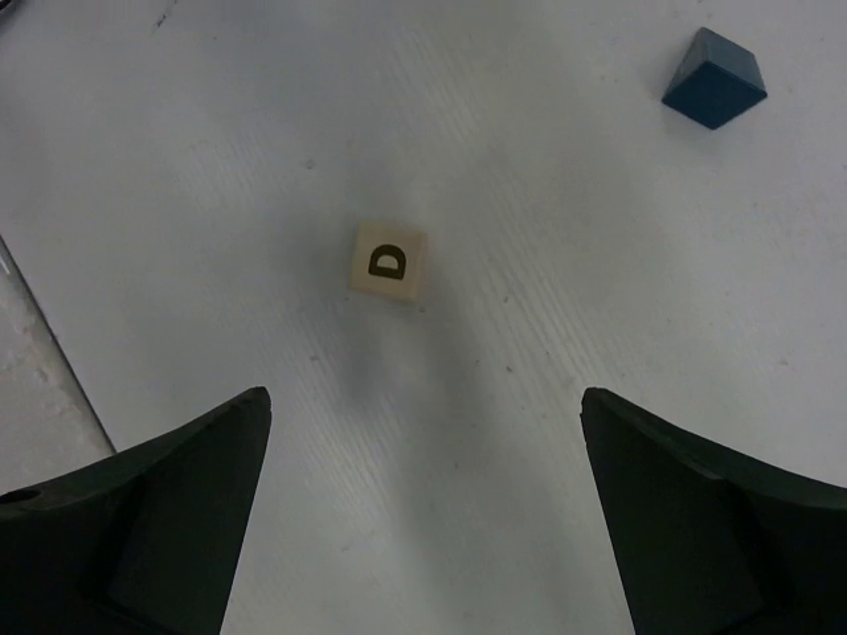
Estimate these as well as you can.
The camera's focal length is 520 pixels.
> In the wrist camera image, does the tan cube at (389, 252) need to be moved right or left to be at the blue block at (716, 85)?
right
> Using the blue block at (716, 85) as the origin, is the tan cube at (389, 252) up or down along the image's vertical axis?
down
